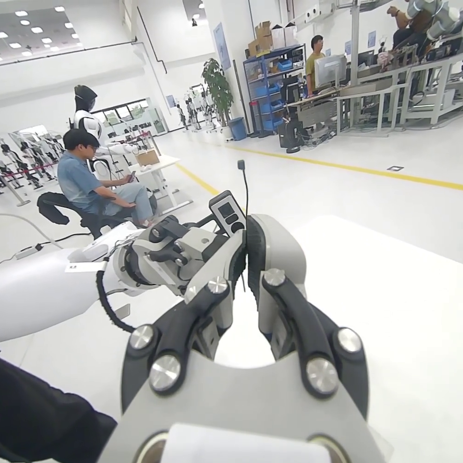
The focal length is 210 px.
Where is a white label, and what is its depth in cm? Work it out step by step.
Location: (200, 456)
Endpoints: (162, 455), (328, 455)
Apparent size = 328 - 162 = 166 px
True size ≈ 3.7 cm
Distance from the camera = focal length · true size / apparent size = 210 · 3.7 / 166 = 4.7 cm
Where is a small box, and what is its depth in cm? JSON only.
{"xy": [146, 158], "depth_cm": 270.7}
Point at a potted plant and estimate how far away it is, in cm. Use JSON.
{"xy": [218, 87], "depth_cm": 513.7}
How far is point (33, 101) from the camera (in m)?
4.807
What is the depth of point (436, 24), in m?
2.530
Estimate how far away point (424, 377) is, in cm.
31.2
